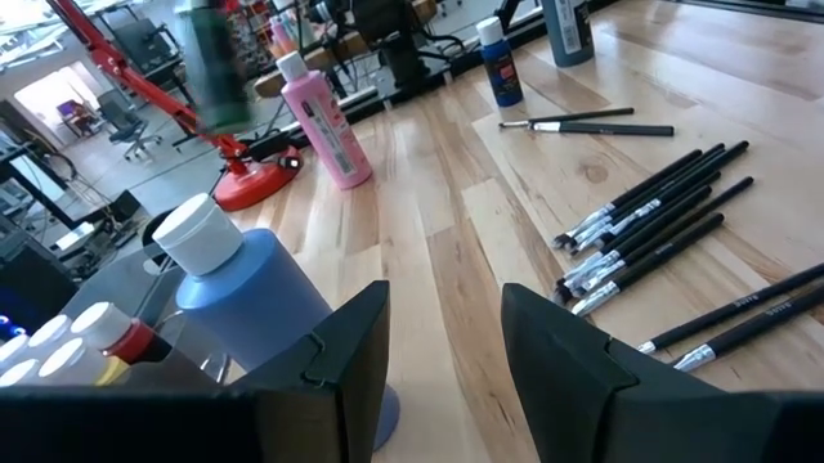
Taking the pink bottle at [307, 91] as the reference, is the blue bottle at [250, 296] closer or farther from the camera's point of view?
closer

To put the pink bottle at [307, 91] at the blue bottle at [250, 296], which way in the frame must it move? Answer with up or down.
down

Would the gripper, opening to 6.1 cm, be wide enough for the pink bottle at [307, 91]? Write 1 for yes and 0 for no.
1

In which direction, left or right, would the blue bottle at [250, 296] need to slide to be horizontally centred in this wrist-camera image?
right

